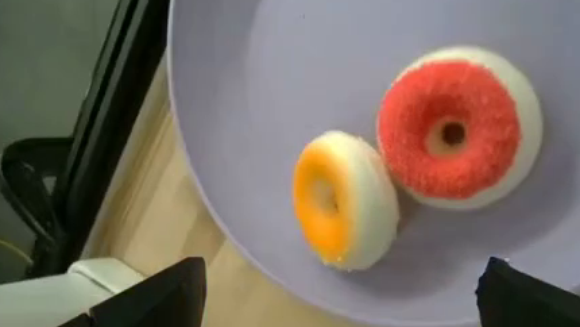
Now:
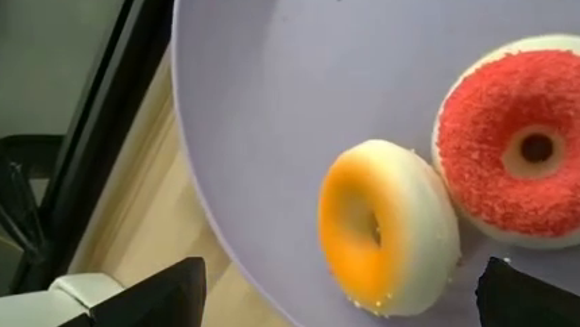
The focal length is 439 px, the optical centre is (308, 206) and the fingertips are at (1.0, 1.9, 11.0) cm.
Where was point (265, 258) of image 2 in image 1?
[252, 231]
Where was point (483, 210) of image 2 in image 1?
[412, 182]
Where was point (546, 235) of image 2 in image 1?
[457, 198]
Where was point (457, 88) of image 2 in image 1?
[391, 89]
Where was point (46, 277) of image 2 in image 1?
[61, 263]
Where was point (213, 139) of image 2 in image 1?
[207, 134]
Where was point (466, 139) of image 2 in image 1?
[397, 129]
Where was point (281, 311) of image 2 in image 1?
[268, 274]
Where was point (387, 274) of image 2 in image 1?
[344, 236]
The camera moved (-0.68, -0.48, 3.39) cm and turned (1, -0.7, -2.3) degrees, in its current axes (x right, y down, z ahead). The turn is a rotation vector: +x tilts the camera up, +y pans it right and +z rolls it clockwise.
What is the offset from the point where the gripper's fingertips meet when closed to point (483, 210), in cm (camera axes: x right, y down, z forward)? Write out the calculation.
In image 1: (412, 182)
Lens distortion: small
With the camera's turn undone = (412, 182) rotated by (-1, 0.7, 2.3) degrees = (418, 194)
Disparity in x = 418 − 483 = -65 px
Pixels from centre = 418 − 308 = 110 px
Depth = (focal length × move right − pixels from centre × move ahead) / disparity = (439 × (-0.68) − 110 × 3.39) / (-65) = (-298.52 − 372.9) / (-65) = -671.42 / (-65) = 10.3 cm
Right of the camera = (x − centre x) × depth / focal length = (483 − 308) × 10.3 / 439 = 4.1 cm
Down from the camera = (y − centre y) × depth / focal length = (210 − 206) × 10.3 / 439 = 0.1 cm
From the fingertips = (right, down, depth) − fingertips = (4.1, 0.1, 10.3) − (1.0, 1.9, 11.0) = (3.1, -1.8, -0.7) cm
If I closed now, would that point be between the fingertips? no
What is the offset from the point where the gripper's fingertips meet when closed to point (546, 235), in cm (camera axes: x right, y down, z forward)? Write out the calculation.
In image 1: (457, 198)
Lens distortion: small
With the camera's turn undone = (457, 198) rotated by (-1, 0.7, 2.3) degrees = (463, 212)
Disparity in x = 463 − 546 = -83 px
Pixels from centre = 463 − 308 = 155 px
Depth = (focal length × move right − pixels from centre × move ahead) / disparity = (439 × (-0.68) − 155 × 3.39) / (-83) = (-298.52 − 525.45) / (-83) = -823.97 / (-83) = 9.9 cm
Right of the camera = (x − centre x) × depth / focal length = (546 − 308) × 9.9 / 439 = 5.4 cm
Down from the camera = (y − centre y) × depth / focal length = (235 − 206) × 9.9 / 439 = 0.7 cm
From the fingertips = (right, down, depth) − fingertips = (5.4, 0.7, 9.9) − (1.0, 1.9, 11.0) = (4.4, -1.2, -1.1) cm
If I closed now, would that point be between the fingertips? maybe
